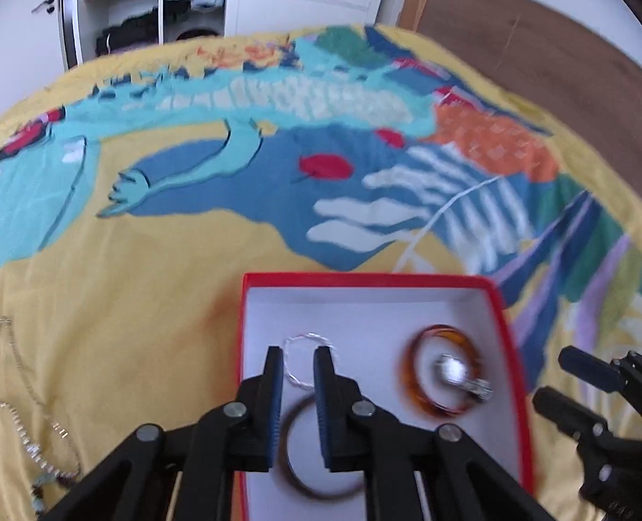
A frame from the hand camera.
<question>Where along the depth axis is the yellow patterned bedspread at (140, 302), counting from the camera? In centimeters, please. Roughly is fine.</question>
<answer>18</answer>
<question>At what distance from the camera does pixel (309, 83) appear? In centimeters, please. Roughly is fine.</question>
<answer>47</answer>
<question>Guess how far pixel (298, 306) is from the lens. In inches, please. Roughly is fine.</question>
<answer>8</answer>
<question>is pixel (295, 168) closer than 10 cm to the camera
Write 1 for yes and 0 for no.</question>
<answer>0</answer>
